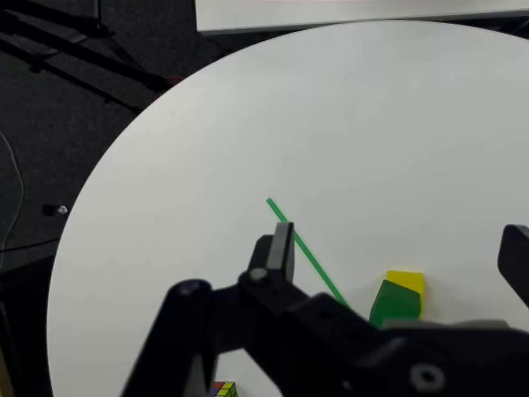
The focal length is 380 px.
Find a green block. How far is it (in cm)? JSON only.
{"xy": [395, 305], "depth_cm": 44.1}
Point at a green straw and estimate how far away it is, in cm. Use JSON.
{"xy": [271, 202], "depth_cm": 56.7}
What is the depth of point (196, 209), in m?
0.599
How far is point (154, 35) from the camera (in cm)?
149.6
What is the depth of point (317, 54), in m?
0.518
